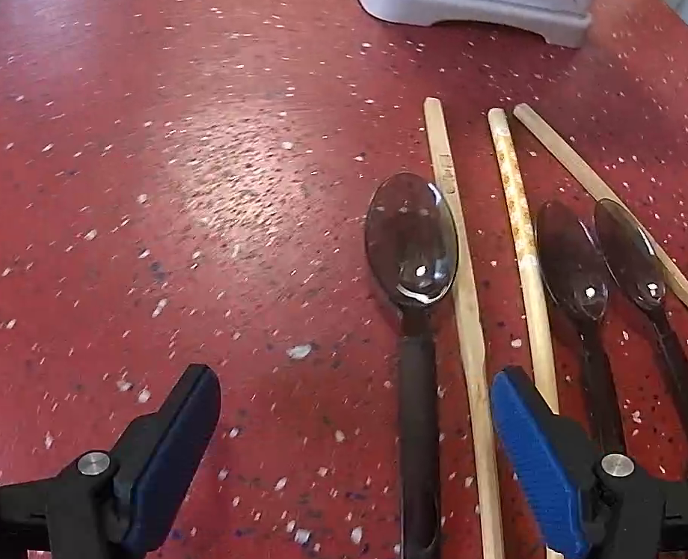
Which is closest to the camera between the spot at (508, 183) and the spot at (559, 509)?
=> spot at (559, 509)
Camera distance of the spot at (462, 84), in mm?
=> 213
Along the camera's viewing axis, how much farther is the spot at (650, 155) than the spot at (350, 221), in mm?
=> 41
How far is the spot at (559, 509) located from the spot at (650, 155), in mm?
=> 219
